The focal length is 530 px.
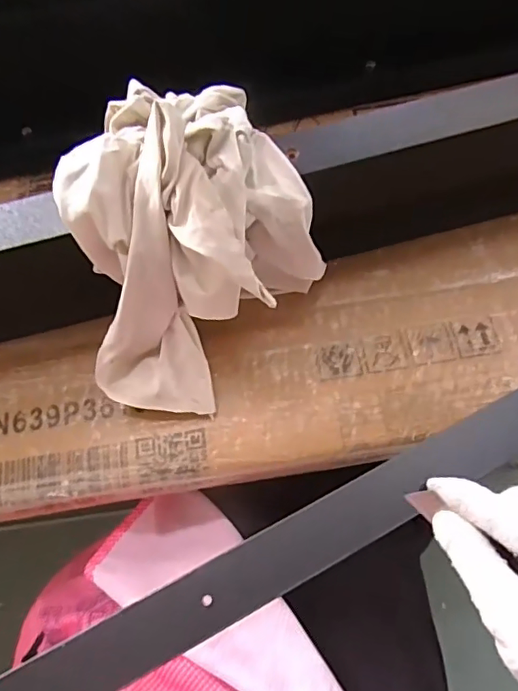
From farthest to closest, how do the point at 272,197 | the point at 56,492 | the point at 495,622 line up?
the point at 56,492
the point at 272,197
the point at 495,622

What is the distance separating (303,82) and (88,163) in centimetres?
24.8

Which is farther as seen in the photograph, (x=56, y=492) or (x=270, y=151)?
(x=56, y=492)

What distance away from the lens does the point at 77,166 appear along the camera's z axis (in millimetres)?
317

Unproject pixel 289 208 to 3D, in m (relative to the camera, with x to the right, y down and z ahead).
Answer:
(0.019, -0.086, 0.336)

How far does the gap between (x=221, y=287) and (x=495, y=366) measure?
0.22 m

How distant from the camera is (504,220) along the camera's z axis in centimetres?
45.0

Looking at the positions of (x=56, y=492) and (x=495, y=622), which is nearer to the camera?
(x=495, y=622)

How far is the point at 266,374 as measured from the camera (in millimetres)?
414

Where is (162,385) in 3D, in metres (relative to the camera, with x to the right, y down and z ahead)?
(-0.069, 0.029, 0.385)

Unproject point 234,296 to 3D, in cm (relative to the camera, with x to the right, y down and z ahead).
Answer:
(-1.6, -3.2, 34.3)

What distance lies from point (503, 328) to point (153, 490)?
295mm

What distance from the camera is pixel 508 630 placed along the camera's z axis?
0.909ft

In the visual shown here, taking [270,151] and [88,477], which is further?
[88,477]

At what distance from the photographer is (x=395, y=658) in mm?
393

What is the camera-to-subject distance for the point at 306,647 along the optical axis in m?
0.40

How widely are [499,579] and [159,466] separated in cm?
23.1

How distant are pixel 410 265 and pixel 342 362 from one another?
0.338 feet

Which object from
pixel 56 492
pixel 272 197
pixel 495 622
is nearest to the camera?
pixel 495 622

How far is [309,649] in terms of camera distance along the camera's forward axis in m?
0.39

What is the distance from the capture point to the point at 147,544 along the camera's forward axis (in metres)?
0.46

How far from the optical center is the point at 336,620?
0.40 meters

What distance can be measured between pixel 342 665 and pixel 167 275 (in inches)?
11.99
